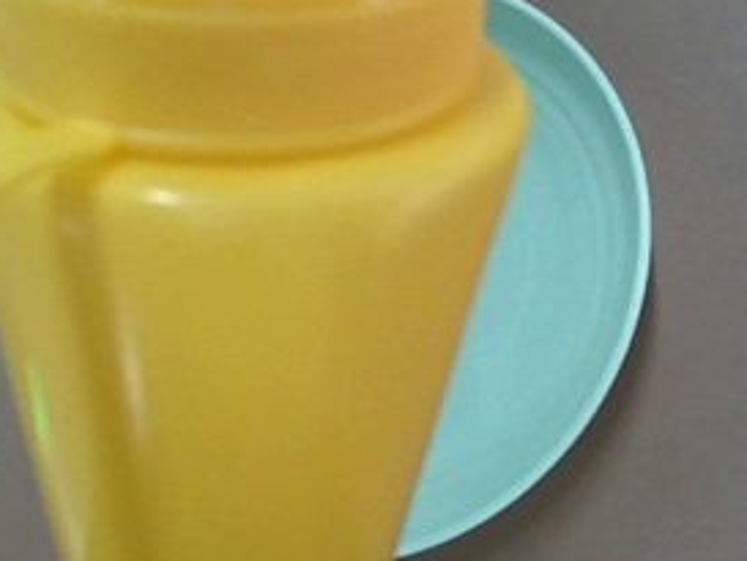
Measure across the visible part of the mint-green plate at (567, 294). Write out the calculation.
Actual size ≈ 13.9 cm
Opposite edges: (510, 504), (583, 48)
Size in pixels = sqrt((583 - 510)^2 + (504 - 48)^2) = 462 px
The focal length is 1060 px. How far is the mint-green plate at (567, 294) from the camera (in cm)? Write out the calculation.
Distance = focal length * actual size / size in pixels = 1060 * 13.9 / 462 = 31.9 cm
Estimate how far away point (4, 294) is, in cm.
8.2
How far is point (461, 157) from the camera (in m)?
0.106
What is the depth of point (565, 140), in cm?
33.8
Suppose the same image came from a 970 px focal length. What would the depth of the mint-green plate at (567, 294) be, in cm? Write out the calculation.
Distance = focal length * actual size / size in pixels = 970 * 13.9 / 462 = 29.2 cm
